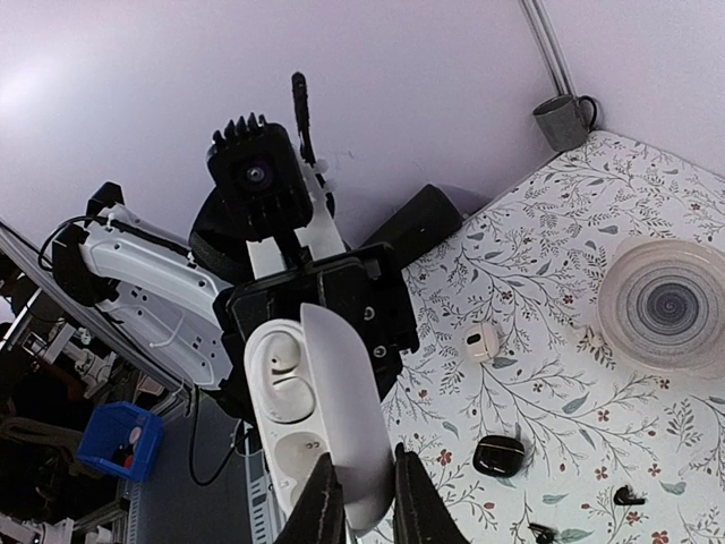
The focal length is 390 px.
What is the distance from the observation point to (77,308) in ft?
1.950

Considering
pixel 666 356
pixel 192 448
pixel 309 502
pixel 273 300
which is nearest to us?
pixel 309 502

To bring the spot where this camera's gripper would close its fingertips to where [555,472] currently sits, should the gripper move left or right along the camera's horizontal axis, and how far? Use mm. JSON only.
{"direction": "right", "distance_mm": 192}

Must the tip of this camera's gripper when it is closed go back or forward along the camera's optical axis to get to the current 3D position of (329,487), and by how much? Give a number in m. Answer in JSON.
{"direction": "back", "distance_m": 0.022}

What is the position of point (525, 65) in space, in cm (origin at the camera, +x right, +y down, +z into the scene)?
(30.7, -38.9, 62.3)

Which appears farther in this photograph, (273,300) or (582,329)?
(582,329)

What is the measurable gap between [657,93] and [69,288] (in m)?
0.835

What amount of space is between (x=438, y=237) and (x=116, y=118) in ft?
1.913

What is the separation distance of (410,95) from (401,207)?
199 mm

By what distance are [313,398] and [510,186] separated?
74.1cm

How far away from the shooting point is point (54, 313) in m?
0.663

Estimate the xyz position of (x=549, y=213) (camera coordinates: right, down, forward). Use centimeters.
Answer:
(29.9, -9.0, 57.0)

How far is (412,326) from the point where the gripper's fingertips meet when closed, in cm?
11.3

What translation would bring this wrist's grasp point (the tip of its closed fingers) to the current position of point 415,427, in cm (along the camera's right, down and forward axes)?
(6.2, 14.4, 35.8)

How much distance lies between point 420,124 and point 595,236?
0.347 metres

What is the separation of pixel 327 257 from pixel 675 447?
1.205 feet

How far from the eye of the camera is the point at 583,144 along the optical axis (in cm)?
63.0

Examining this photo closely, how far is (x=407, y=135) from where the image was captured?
0.645m

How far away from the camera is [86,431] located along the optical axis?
72.2 centimetres

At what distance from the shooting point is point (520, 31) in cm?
58.6

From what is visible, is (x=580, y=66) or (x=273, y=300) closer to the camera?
(x=273, y=300)

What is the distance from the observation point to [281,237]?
183 millimetres

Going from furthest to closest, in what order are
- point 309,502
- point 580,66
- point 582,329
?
1. point 580,66
2. point 582,329
3. point 309,502

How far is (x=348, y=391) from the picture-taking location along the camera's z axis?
0.086 metres

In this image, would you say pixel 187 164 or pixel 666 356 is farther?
pixel 187 164

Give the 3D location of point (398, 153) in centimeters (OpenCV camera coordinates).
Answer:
(6.0, -20.4, 65.8)

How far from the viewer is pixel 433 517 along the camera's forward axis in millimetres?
63
